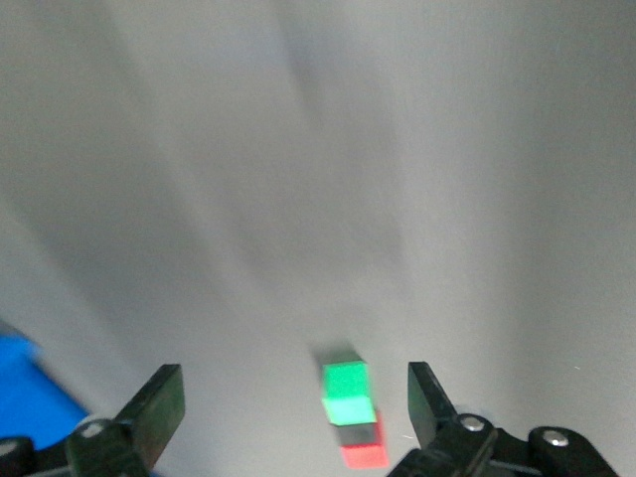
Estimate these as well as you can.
What does the green cube seen at x=348, y=401 measure across?
[a] 1.4 in
[b] 1.0 in
[c] 2.1 in
[a]
How far is the red cube seen at x=361, y=456 to the green cube seen at x=348, y=401?
[a] 4.5 in
[b] 9.9 in
[a]
What's the range from the camera to the green cube seen at x=348, y=401?
[a] 11.8 in
[b] 2.7 in
[c] 5.6 in
[a]
please estimate depth for the red cube seen at x=361, y=456
[a] 14.7 in
[b] 59.0 in
[c] 37.1 in
[d] 23.4 in
[a]
